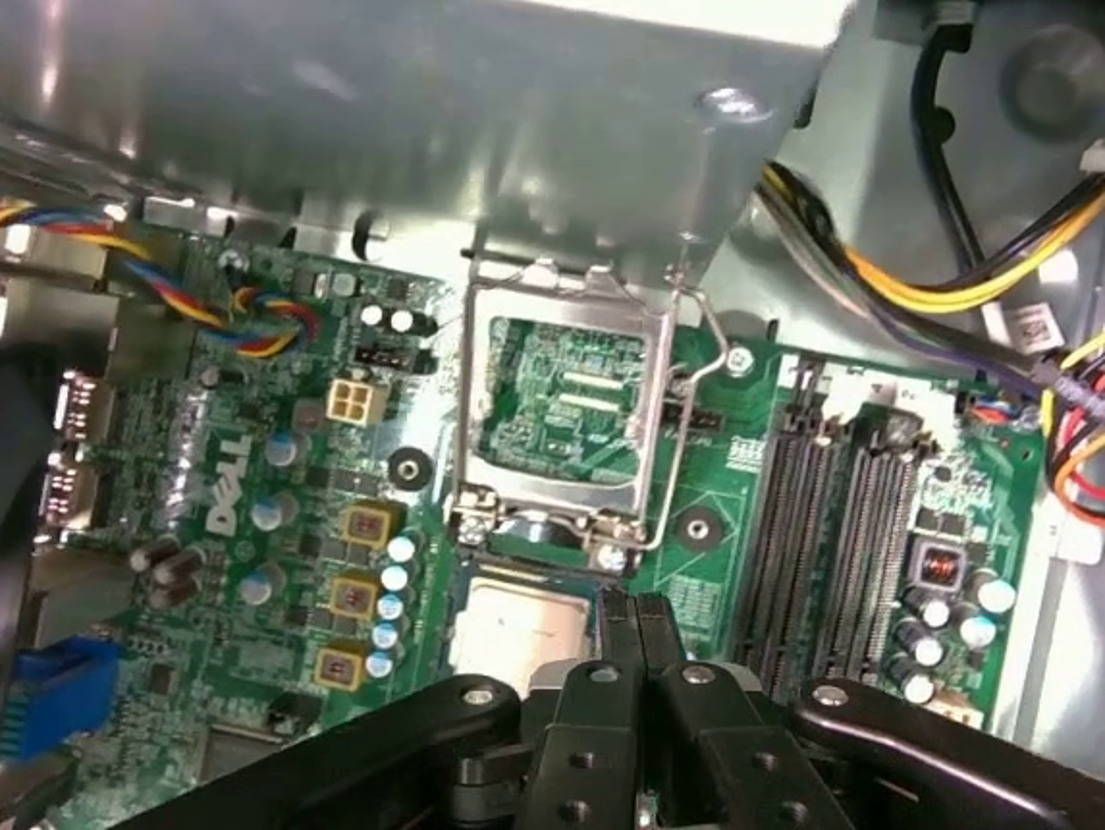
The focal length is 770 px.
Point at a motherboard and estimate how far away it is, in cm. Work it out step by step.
Position in the image: (361, 516)
Edge pixels: (58, 530), (1019, 569)
Apparent span = √((1019 - 58)² + (569 - 530)²) = 962 px
Actual span ≈ 24.5 cm
Distance = focal length · actual span / apparent span = 770 · 24.5 / 962 = 19.6 cm
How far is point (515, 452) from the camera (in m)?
0.19
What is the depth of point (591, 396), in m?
0.19
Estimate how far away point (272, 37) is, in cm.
6.9
